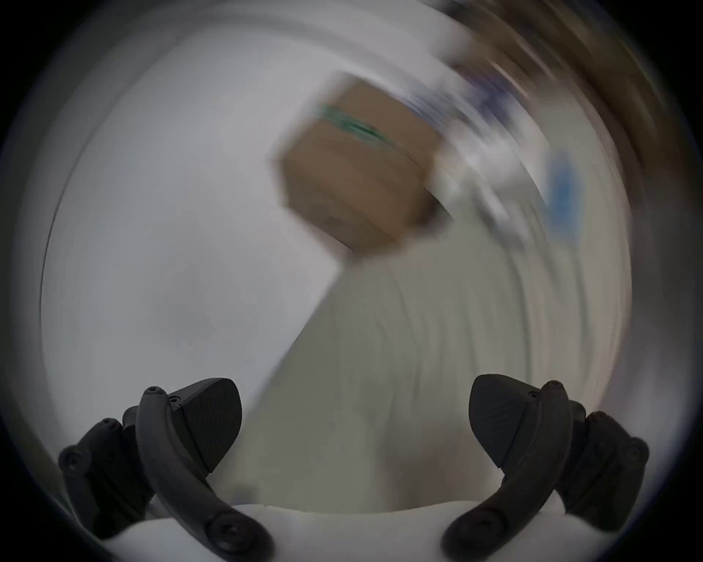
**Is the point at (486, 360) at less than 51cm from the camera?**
yes

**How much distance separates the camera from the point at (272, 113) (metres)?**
1.014m

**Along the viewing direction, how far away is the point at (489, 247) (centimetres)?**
35.3cm

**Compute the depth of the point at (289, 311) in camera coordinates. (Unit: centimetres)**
120.4cm

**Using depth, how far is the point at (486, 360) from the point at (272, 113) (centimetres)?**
160.7cm

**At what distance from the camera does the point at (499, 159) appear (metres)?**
0.326m

